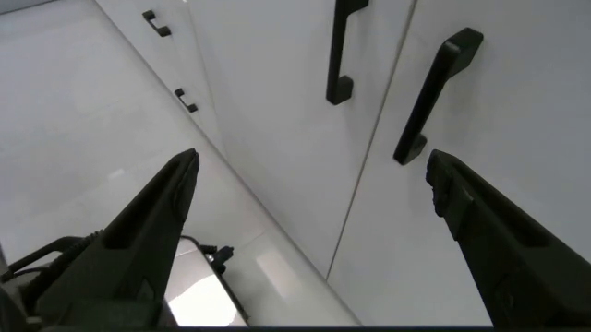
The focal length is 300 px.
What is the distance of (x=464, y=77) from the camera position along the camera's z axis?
0.17m

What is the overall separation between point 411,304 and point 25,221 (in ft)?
3.71

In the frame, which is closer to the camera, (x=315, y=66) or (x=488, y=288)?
(x=488, y=288)

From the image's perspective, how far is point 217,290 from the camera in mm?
540

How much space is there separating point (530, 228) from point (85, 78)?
61.13 inches

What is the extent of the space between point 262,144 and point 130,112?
2.638 feet

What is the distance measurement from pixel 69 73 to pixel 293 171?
1.32 m

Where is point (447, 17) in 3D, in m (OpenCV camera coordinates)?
(0.086, -0.084, 0.166)

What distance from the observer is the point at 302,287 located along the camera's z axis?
738mm

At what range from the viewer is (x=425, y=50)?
18.8 cm

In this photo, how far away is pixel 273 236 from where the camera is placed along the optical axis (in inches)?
32.05

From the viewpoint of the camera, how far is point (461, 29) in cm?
16.4

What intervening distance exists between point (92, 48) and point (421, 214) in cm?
160.5

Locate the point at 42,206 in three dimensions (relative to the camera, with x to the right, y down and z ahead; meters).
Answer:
(-0.804, 0.121, 0.961)

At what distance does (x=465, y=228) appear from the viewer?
96 mm

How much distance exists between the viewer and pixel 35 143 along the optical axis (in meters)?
1.11

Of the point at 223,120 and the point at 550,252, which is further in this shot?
the point at 223,120

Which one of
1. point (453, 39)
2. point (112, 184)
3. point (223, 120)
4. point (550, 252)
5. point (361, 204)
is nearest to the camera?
point (550, 252)

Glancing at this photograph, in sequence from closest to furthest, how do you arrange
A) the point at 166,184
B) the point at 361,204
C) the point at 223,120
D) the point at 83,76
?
the point at 166,184 < the point at 361,204 < the point at 223,120 < the point at 83,76

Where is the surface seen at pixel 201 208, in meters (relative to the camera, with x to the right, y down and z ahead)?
(-0.267, 0.120, 0.884)

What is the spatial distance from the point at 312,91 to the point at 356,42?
3.80 inches

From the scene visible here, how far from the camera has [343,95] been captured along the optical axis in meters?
0.26

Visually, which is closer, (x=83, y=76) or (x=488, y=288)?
(x=488, y=288)
